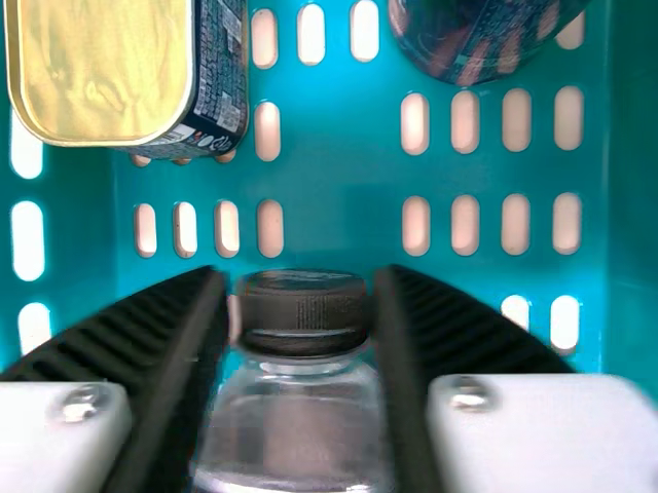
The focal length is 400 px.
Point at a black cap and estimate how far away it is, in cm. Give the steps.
Position in the image: (300, 312)
Edge pixels: (242, 313), (365, 313)
Apparent size = 365 - 242 = 123 px
Actual size ≈ 3.3 cm
Distance from the camera = focal length · actual size / apparent size = 400 · 3.3 / 123 = 10.7 cm
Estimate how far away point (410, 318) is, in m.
0.10
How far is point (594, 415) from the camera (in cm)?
6.1
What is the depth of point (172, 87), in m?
0.11
